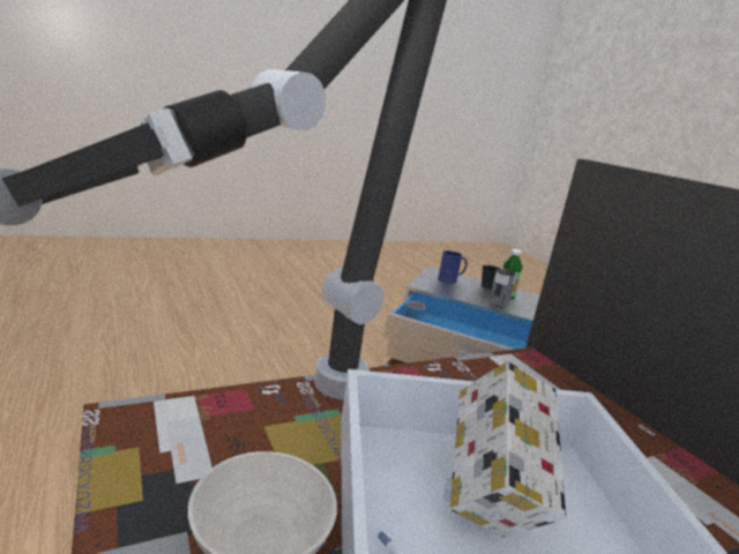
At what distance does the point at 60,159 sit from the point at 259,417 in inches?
14.56

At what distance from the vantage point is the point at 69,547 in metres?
1.209

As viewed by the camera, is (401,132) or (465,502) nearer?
(465,502)

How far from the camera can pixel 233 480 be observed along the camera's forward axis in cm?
46.3

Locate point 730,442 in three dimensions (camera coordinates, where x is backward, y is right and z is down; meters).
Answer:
(-0.622, 0.434, 0.200)

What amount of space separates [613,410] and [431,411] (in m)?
0.308

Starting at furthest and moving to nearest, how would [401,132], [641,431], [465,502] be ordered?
1. [641,431]
2. [401,132]
3. [465,502]

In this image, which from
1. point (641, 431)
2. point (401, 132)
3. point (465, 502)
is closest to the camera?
point (465, 502)

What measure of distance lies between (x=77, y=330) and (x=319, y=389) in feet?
6.535

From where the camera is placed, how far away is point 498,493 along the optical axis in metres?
0.427

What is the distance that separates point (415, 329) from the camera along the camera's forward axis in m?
1.572

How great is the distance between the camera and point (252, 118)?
46.5 centimetres

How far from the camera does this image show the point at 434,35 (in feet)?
1.828

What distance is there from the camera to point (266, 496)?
47.1cm

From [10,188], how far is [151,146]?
0.103 metres

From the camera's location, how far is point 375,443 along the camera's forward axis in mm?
582

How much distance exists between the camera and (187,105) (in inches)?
16.80

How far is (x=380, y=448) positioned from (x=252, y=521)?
0.175m

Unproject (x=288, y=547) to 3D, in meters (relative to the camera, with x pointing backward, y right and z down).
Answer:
(-0.431, -0.072, 0.238)

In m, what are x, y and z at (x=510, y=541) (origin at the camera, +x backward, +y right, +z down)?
(-0.478, 0.133, 0.252)

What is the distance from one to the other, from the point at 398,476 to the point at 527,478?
0.502 feet

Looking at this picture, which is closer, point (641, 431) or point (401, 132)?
point (401, 132)
